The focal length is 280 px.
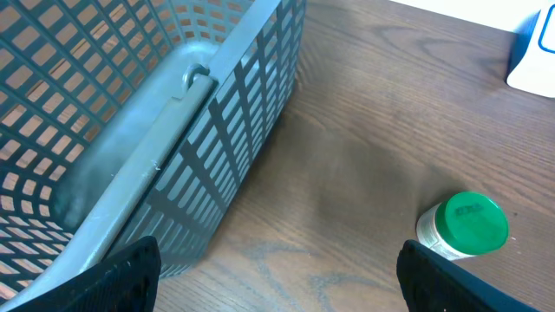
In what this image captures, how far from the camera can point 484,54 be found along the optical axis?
0.500 m

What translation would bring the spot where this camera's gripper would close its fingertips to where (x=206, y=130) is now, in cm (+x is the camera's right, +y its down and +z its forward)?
(-4.7, -5.1, 9.0)

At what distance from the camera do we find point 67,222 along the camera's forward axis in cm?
38.0

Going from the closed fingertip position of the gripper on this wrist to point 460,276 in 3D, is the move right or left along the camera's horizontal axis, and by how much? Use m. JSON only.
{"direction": "right", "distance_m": 0.045}

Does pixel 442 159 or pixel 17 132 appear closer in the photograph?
pixel 17 132

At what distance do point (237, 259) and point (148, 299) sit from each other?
29.9cm

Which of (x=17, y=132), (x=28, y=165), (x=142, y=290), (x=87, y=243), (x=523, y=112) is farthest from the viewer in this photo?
(x=523, y=112)

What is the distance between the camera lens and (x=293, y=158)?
0.431 metres

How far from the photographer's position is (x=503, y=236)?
287 millimetres

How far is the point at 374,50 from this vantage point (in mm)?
515

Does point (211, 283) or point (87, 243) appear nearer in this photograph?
point (87, 243)

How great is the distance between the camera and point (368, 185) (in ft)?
1.337

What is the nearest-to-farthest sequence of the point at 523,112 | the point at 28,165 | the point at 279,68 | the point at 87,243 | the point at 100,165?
the point at 87,243
the point at 279,68
the point at 28,165
the point at 100,165
the point at 523,112

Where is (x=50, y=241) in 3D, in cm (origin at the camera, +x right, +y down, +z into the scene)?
(-24.9, 9.2, 30.3)

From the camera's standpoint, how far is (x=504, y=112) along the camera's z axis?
0.448 m

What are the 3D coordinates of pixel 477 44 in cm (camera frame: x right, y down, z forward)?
(36.2, -20.5, 51.0)

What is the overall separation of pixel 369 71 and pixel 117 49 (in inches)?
16.01

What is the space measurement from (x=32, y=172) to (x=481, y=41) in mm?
743

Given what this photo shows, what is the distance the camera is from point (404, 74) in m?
0.488

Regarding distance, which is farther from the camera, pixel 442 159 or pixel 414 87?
pixel 414 87

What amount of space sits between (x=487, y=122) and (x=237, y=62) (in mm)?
446

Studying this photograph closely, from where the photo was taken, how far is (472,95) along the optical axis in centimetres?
46.4

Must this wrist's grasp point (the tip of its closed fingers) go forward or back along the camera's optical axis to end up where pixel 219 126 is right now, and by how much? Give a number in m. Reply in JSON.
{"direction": "forward", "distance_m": 0.110}

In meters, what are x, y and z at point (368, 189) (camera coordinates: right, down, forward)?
(0.129, 0.047, 0.406)

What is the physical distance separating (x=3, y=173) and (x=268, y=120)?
31.2 centimetres

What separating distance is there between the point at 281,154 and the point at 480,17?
0.463 m

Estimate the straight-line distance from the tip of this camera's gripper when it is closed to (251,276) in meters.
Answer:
0.296
